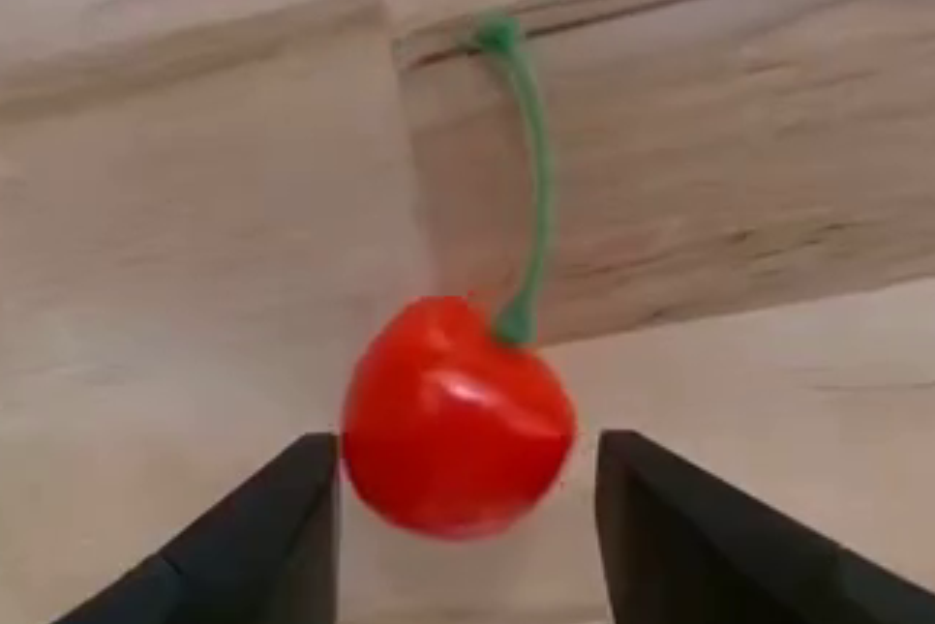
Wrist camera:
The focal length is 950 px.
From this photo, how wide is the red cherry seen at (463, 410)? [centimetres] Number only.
2.5
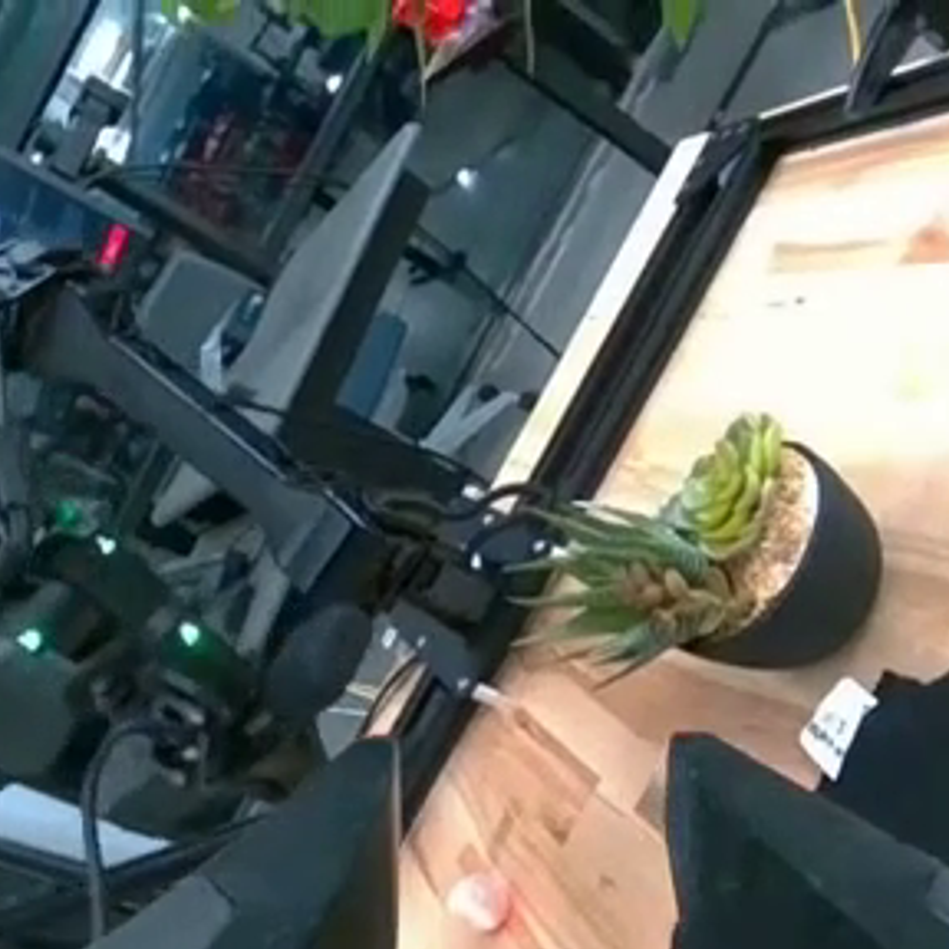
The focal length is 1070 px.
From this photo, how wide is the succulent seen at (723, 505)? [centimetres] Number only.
5.9
